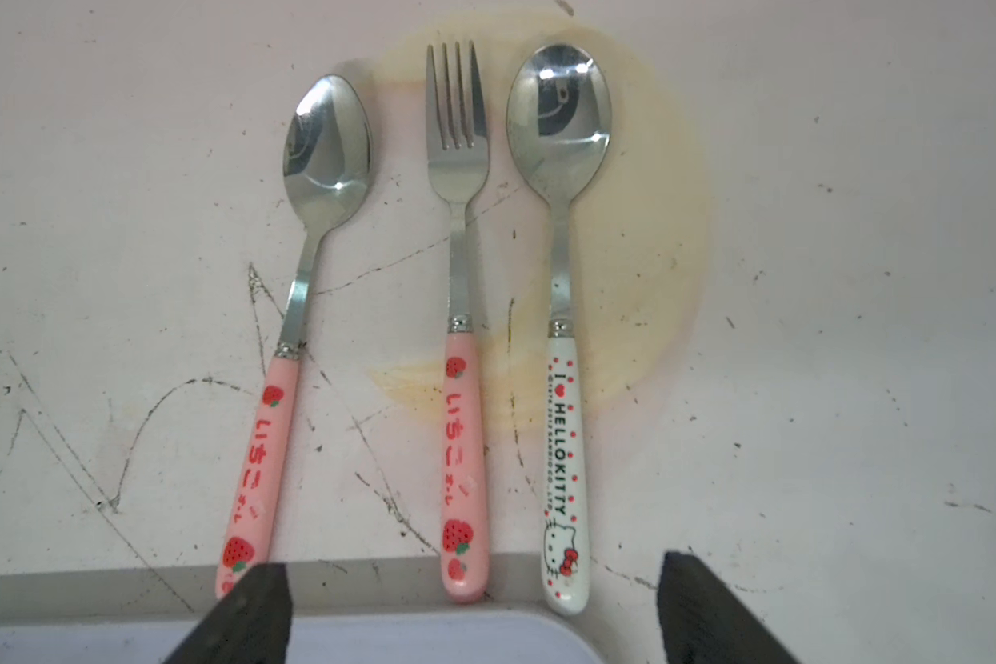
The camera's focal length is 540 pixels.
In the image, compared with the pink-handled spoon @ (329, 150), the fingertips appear lower.
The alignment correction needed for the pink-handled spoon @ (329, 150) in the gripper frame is 5.3 centimetres left and 4.0 centimetres up.
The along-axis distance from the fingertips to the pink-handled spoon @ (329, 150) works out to 13.3 centimetres.
